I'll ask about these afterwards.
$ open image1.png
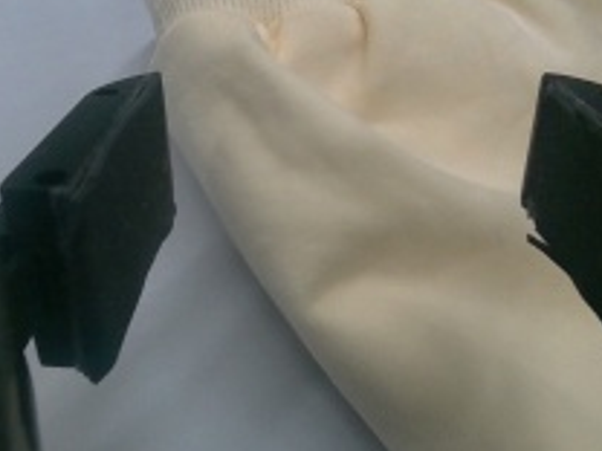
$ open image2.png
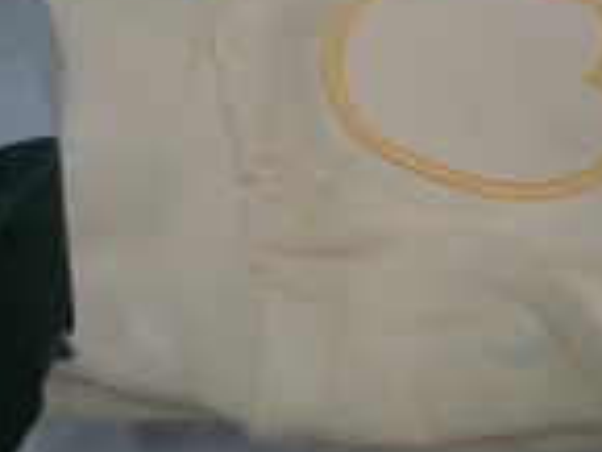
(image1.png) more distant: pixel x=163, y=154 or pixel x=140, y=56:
pixel x=140, y=56
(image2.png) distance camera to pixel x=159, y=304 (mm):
142
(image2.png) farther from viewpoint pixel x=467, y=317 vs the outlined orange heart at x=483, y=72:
outlined orange heart at x=483, y=72
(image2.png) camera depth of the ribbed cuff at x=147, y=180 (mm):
152
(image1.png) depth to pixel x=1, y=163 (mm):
153
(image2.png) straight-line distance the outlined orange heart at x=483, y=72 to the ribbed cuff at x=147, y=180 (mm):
65
